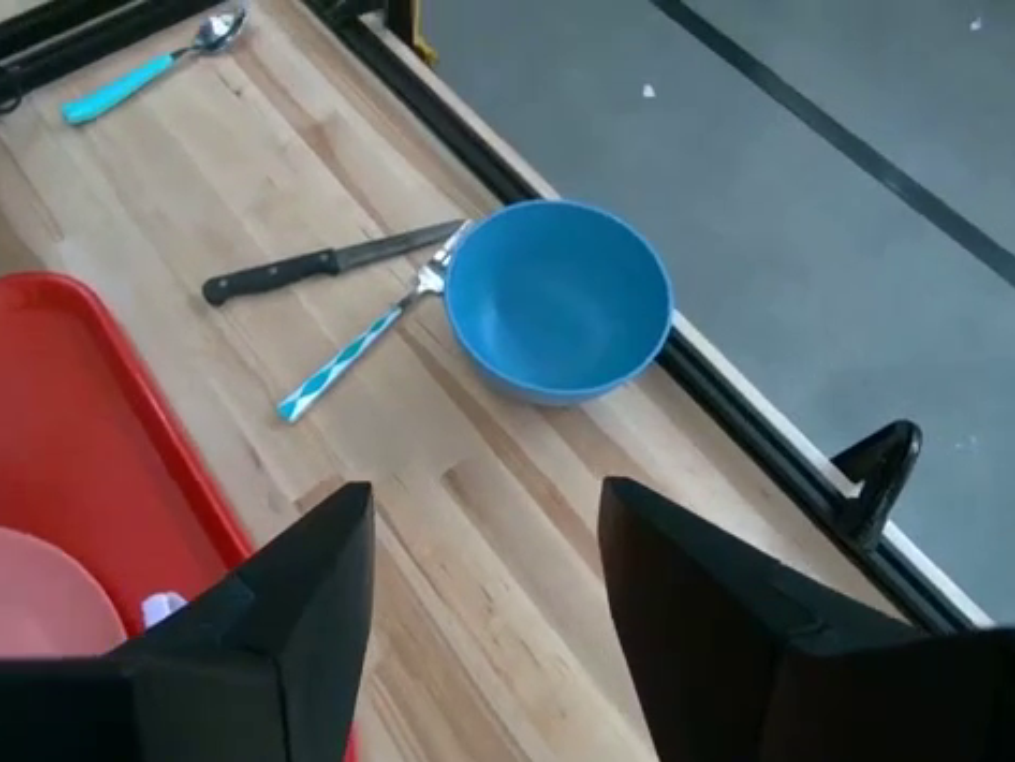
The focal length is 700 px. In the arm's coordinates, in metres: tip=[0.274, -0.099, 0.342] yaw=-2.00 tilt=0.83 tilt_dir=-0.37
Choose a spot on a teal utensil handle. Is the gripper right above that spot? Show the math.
Teal utensil handle: pixel (292, 406)
Going straight down, the gripper lands at: (471, 683)
Error right in the picture ≈ -0.120 m
Error up in the picture ≈ 0.179 m
Picture right, in the arm's axes = (cos(yaw), sin(yaw)) = (cos(-2.00), sin(-2.00)) = (-0.416, -0.909)
Picture up, in the arm's axes = (-sin(yaw), cos(yaw)) = (0.909, -0.416)
Move = error right × picture right + error up × picture up = -0.120 × (-0.416, -0.909) + 0.179 × (0.909, -0.416) = (0.213, 0.035) m
New position = tip + move = (0.274, -0.099) + (0.213, 0.035) = (0.487, -0.064) m
Length of the move = √(0.213² + 0.035²) = 0.216 m
Lined up (within 0.02 m)? 0.216 ≥ 0.02, so no
